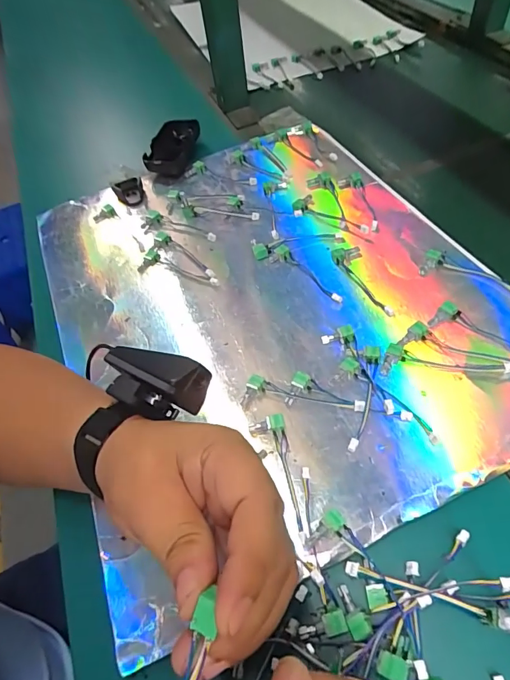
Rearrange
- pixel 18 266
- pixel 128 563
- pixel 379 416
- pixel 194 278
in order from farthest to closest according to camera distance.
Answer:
pixel 18 266
pixel 194 278
pixel 379 416
pixel 128 563

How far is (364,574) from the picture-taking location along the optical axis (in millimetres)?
260

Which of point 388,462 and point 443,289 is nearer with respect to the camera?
point 388,462

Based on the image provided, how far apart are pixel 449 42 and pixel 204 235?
600 millimetres

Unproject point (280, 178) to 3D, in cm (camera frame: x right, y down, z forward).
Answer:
(3.1, -19.5, 51.4)

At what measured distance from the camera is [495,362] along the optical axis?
0.328 meters

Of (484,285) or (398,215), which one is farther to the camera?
(398,215)

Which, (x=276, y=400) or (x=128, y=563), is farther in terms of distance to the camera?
(x=276, y=400)

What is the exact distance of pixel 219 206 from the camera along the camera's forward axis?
1.638 feet

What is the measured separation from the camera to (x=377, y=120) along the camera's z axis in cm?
69.6

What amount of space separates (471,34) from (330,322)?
0.650 meters

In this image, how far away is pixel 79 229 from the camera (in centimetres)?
50.9

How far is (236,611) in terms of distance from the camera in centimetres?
14.2

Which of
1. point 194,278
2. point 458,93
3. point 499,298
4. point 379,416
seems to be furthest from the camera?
point 458,93

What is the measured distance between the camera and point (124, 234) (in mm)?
495

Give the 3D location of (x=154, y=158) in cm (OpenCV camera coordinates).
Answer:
(-12.8, -23.0, 54.1)

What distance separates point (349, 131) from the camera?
70.3cm

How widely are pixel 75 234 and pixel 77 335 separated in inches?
6.14

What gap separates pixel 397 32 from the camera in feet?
2.432

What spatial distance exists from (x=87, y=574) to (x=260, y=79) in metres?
0.784

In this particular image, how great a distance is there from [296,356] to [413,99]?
0.536 meters

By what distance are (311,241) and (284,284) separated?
0.065m

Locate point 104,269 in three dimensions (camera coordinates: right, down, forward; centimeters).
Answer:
(-16.4, -7.7, 46.4)
